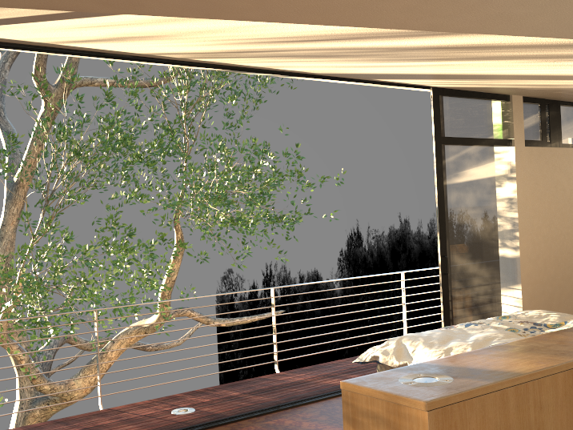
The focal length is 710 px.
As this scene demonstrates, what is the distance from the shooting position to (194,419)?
5.00 meters

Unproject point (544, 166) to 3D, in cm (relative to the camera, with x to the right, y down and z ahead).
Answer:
(259, -49, 706)

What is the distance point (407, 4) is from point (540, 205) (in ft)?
16.3

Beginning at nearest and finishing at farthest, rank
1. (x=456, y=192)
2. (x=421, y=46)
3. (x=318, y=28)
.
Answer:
1. (x=318, y=28)
2. (x=421, y=46)
3. (x=456, y=192)

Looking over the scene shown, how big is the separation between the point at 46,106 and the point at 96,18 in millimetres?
10383

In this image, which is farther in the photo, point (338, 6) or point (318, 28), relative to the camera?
point (318, 28)

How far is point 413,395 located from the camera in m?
1.68

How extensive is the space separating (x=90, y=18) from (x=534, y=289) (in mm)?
5364

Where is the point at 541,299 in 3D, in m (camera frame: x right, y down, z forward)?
(2.53, 0.83, 6.97)

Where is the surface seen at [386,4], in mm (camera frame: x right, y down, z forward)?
(364, -760, 2554)

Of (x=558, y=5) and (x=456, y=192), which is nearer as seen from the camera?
(x=558, y=5)

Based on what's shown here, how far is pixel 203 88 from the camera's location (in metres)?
9.61

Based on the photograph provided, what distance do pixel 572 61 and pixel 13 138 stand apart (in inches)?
270

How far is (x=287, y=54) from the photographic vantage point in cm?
403

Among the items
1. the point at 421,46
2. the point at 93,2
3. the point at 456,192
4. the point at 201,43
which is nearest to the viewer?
the point at 93,2

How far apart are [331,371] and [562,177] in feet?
10.4

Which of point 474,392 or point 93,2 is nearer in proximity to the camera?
point 474,392

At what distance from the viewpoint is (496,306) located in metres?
6.61

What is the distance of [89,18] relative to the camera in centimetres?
293

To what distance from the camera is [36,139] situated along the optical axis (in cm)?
1283

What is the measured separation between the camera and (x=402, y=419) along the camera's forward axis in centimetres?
168

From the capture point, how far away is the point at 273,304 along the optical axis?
642cm

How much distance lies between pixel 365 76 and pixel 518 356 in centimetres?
362
